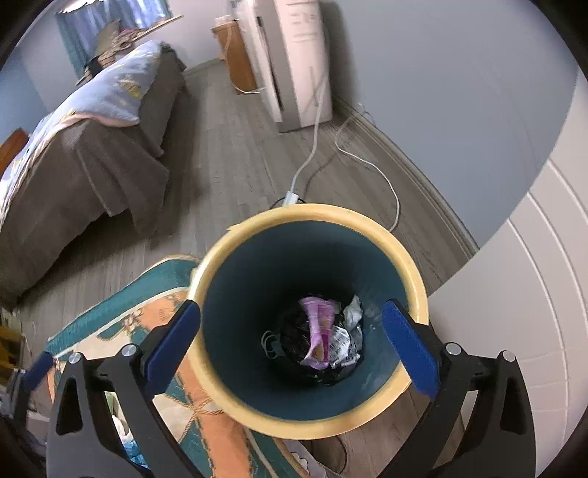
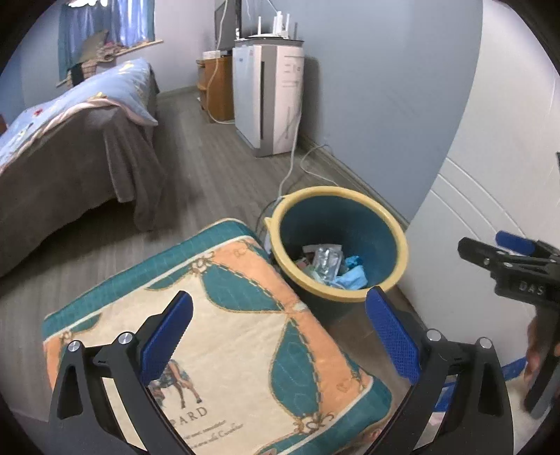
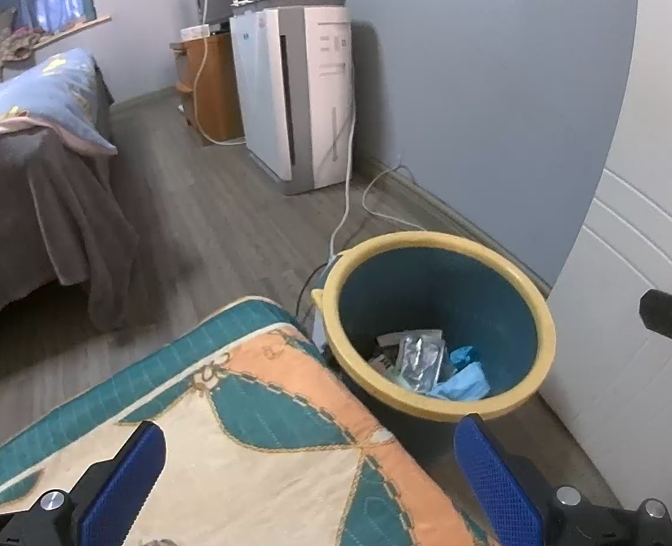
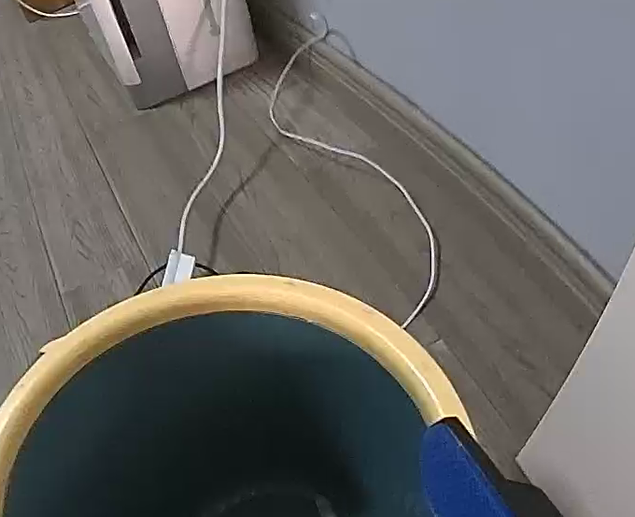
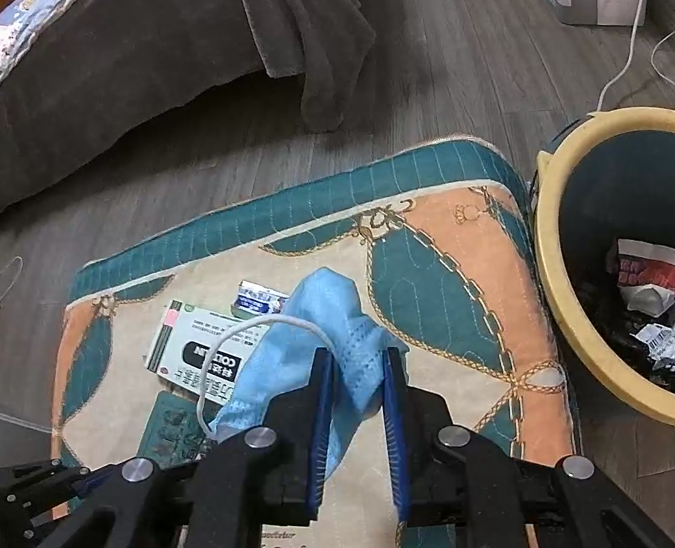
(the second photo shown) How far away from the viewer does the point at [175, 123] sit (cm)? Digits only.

142.4

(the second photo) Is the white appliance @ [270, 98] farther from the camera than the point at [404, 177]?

Yes

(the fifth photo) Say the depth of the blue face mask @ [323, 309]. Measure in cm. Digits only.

13.4

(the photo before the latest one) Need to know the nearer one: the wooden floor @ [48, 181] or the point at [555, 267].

point at [555, 267]

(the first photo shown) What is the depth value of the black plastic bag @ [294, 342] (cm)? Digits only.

36.6

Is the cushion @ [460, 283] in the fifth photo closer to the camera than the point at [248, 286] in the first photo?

Yes

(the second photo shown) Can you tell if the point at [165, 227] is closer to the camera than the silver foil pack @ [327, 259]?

No

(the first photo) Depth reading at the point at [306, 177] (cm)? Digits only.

67.6

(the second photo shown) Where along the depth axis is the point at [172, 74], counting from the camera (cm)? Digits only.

204.5

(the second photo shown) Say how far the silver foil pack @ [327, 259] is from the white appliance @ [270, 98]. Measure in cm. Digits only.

75.1

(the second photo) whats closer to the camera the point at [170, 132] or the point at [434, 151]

point at [434, 151]

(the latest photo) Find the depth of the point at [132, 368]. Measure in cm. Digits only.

36.0

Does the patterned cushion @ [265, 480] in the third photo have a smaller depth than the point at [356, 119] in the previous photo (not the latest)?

Yes

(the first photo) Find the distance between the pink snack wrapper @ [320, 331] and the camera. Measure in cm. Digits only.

33.7

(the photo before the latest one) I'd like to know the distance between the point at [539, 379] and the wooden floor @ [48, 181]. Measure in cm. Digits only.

74.3

